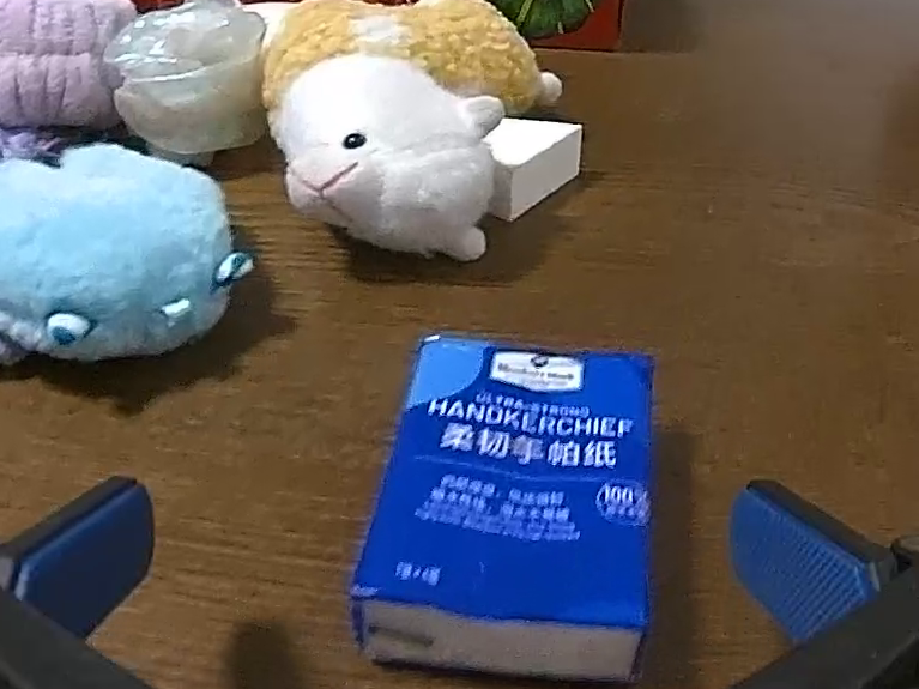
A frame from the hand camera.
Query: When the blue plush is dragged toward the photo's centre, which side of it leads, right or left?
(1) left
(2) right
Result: (2)
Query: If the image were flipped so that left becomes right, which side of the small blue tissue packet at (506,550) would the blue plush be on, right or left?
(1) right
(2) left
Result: (1)
